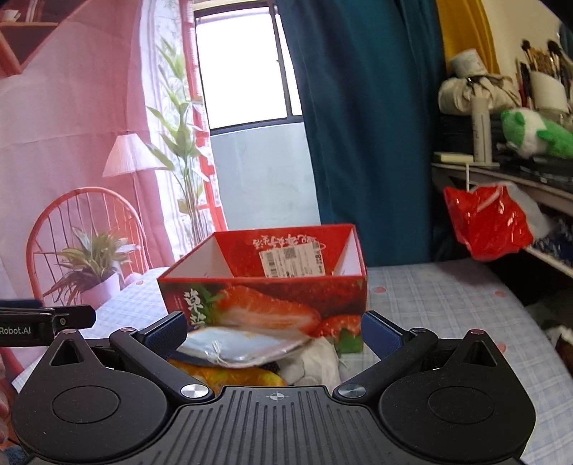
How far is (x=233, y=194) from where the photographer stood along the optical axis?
2189 millimetres

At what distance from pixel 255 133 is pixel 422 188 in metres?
1.790

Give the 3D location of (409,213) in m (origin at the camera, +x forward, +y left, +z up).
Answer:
(0.551, -0.309, 0.083)

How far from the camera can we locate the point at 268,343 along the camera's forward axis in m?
0.267

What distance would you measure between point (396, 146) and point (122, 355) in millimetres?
583

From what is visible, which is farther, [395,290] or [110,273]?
[110,273]

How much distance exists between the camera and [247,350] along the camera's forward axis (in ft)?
0.801

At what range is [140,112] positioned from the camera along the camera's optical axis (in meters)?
0.709

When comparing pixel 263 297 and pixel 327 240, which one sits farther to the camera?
pixel 327 240

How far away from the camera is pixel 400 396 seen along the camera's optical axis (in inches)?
2.00

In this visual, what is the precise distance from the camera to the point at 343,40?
43.2cm

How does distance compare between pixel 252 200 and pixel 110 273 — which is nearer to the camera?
pixel 110 273

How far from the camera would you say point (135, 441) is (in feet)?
0.120

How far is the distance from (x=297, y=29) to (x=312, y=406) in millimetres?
691

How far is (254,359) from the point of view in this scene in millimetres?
233

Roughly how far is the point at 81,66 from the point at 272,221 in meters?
1.908

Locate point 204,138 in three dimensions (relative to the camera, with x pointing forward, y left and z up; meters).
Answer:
(1.075, 0.305, 0.488)

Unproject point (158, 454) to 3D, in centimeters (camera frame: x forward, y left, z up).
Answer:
(3.5, 2.1, -3.8)

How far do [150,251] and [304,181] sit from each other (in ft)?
5.307

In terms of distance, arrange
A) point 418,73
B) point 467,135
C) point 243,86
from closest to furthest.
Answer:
point 418,73
point 467,135
point 243,86

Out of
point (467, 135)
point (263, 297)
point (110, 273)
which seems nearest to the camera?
point (263, 297)

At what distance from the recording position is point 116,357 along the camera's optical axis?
73 mm

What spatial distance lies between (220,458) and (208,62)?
256.4cm
